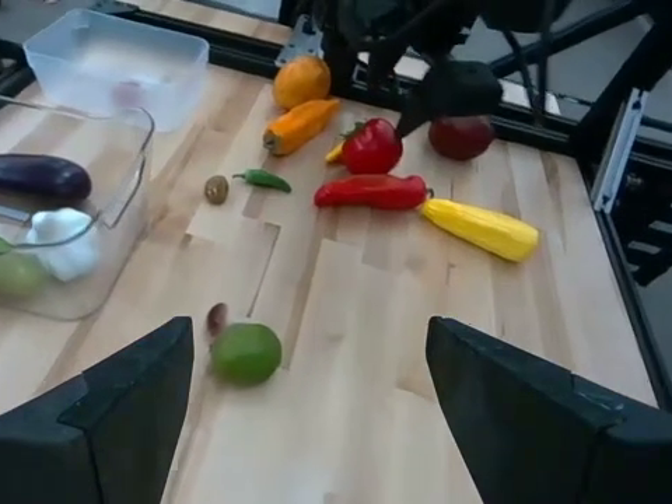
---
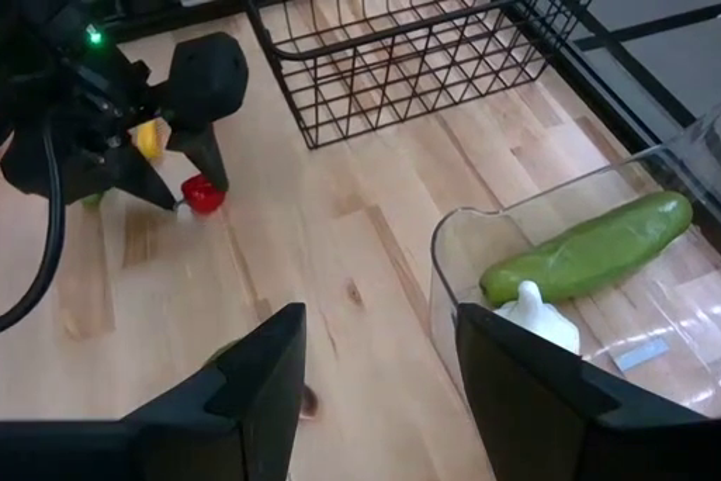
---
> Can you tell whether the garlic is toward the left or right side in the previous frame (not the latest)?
left
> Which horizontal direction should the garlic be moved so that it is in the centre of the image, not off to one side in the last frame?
left
